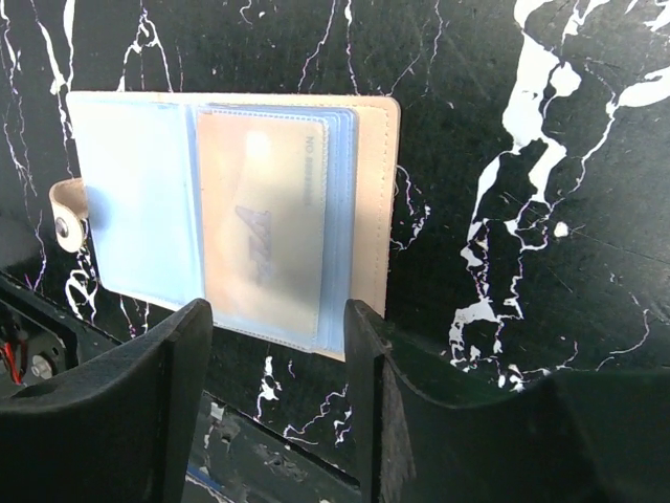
* **camera-to-point (536,83) distance (metres):** 0.134
* **dist point (599,110) to the orange-tinted credit card near (262,232) (metres):** 0.117
* **estimated 3D distance, point (479,150) to point (289,367) (metres):** 0.126
* **camera proximity the orange-tinted credit card near (262,232) vs point (587,68):** point (587,68)
* **line length point (5,284) to point (536,83) (metres):** 0.337
* **sensor-to-point (5,284) distance (metres):** 0.296
